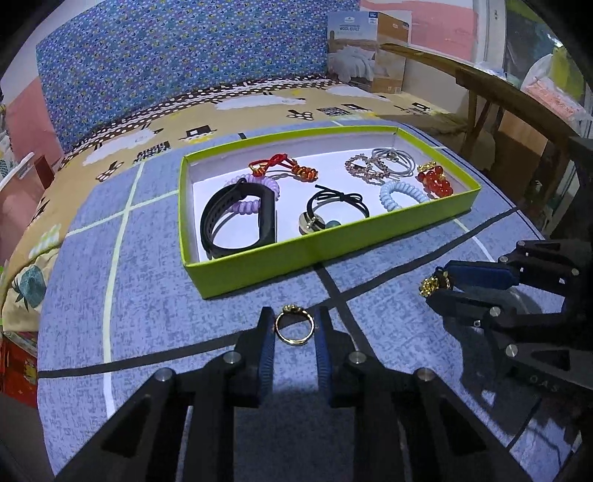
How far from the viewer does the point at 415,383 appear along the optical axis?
0.060 meters

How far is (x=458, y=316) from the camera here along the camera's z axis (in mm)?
105

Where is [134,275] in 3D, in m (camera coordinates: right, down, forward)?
(-0.121, 0.015, 0.143)

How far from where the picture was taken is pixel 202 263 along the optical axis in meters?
0.110

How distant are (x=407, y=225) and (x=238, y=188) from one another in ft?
0.432

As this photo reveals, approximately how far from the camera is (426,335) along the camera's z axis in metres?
0.114

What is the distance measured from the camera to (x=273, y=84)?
95.5 cm

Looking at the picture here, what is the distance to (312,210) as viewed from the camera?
0.543 feet

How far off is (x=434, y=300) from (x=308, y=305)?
81 mm

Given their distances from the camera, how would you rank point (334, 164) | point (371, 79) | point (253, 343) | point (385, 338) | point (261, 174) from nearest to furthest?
point (253, 343) → point (385, 338) → point (261, 174) → point (334, 164) → point (371, 79)

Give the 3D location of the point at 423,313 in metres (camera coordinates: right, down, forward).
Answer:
(0.081, 0.037, 0.123)

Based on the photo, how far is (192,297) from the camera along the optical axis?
133mm

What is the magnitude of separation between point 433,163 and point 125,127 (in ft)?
3.660

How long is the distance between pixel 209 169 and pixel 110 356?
19.4cm

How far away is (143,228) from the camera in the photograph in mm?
176

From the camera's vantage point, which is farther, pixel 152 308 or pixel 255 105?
pixel 255 105

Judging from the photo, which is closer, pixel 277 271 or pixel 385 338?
pixel 385 338
